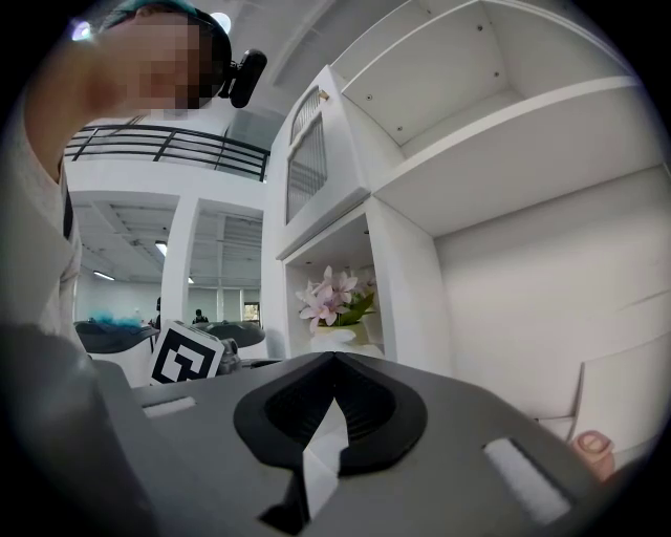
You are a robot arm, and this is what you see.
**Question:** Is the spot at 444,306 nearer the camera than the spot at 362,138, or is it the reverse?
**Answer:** spot at 362,138

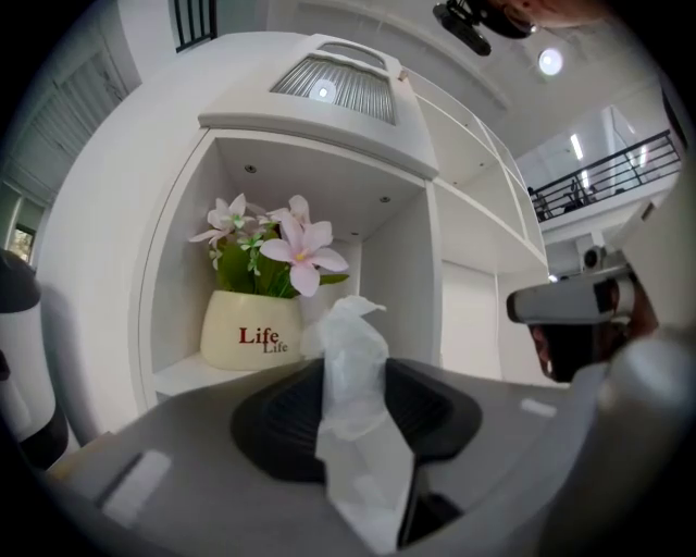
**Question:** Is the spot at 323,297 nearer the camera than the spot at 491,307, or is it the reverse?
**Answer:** spot at 323,297

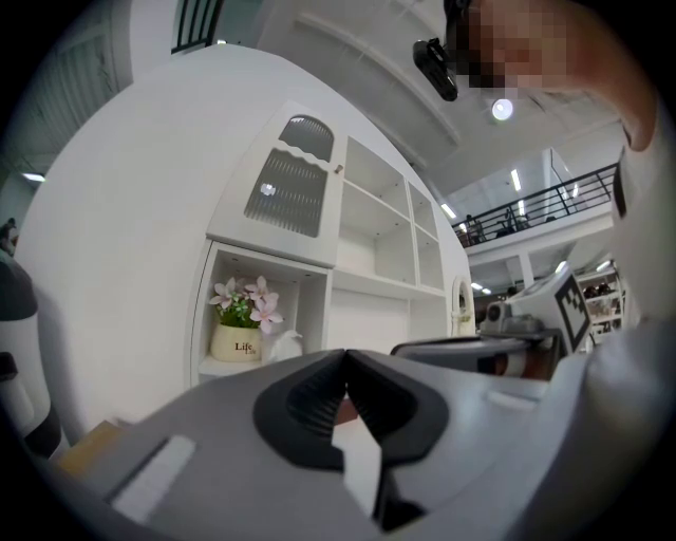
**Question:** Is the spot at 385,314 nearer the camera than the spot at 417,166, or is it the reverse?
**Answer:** spot at 385,314

